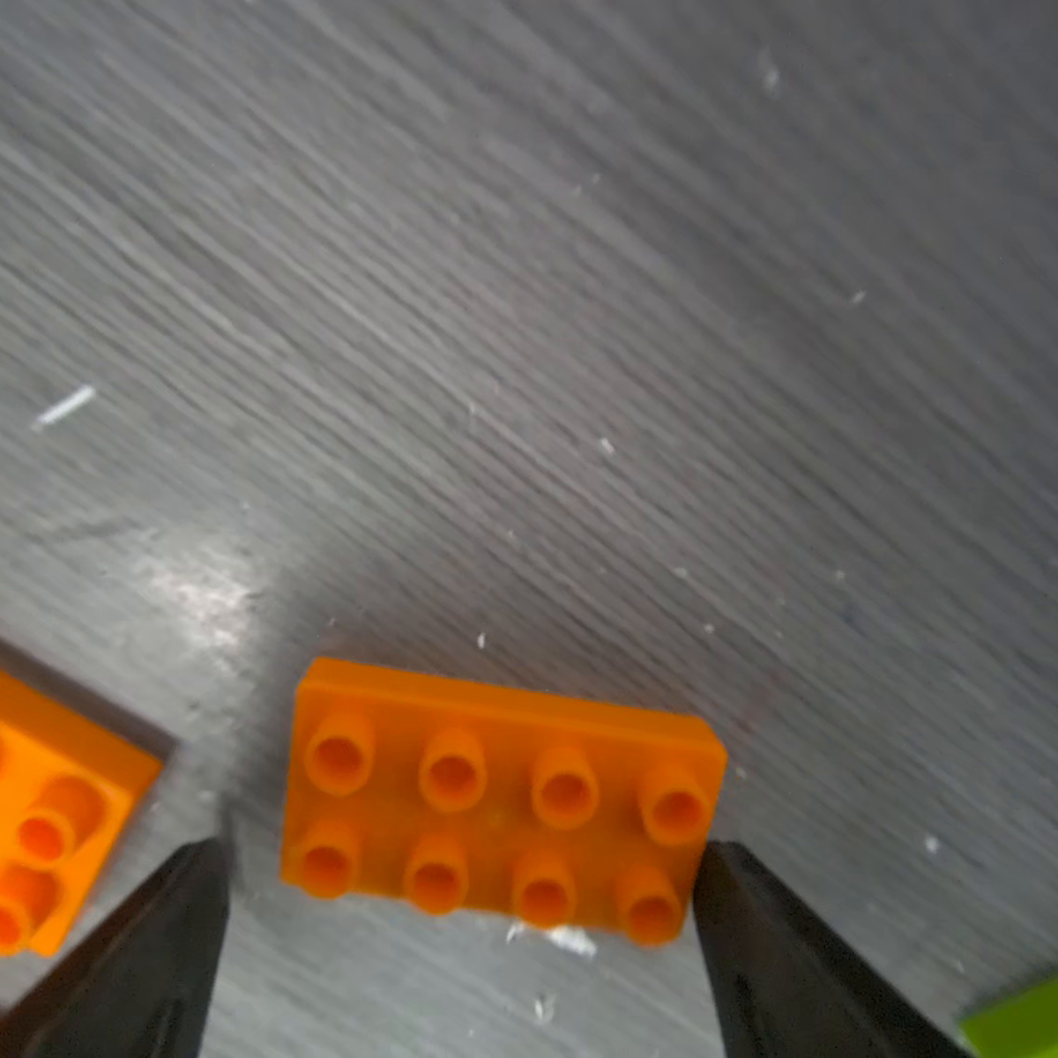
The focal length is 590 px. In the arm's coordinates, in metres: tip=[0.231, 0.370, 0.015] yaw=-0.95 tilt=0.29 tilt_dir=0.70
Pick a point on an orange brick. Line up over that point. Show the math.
Orange brick: at (501, 807)
Where the gripper would land: (483, 870)
Error right in the picture: about 0.002 m
Error up in the picture: about 0.017 m
Picture right, in the arm's axes = (cos(yaw), sin(yaw)) = (cos(-0.95), sin(-0.95)) = (0.582, -0.813)
Picture up, in the arm's axes = (-sin(yaw), cos(yaw)) = (0.813, 0.582)
Move = error right * picture right + error up * picture up = 0.002 * (0.582, -0.813) + 0.017 * (0.813, 0.582) = (0.015, 0.008) m
New position = tip + move = (0.231, 0.370) + (0.015, 0.008) = (0.246, 0.378) m
Distance to move = sqrt(0.015^2 + 0.008^2) = 0.017 m
Already lined up (within 0.02 m)? 0.017 < 0.02, so yes
